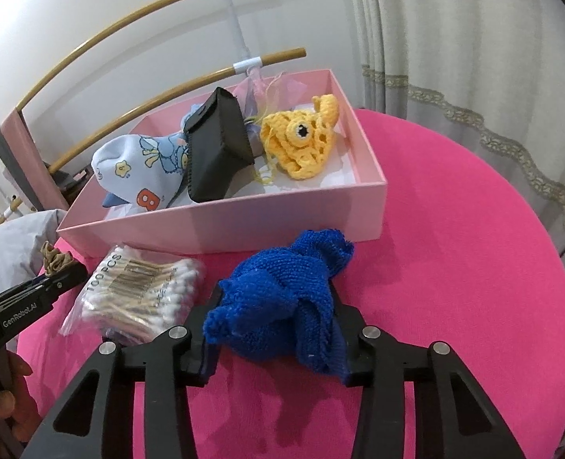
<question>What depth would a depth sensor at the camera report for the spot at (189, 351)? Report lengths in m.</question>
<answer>0.070</answer>
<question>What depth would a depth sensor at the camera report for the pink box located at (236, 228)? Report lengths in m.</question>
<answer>0.148</answer>
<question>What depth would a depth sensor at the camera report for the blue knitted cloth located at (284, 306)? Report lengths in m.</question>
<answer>0.081</answer>
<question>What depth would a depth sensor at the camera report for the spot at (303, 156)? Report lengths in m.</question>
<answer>0.189</answer>
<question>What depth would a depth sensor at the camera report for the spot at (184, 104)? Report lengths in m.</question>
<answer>0.309</answer>
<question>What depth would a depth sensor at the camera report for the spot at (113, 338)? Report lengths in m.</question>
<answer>0.110</answer>
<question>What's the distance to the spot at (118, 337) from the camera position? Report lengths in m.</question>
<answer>0.109</answer>
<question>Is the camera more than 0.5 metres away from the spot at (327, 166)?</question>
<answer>no</answer>
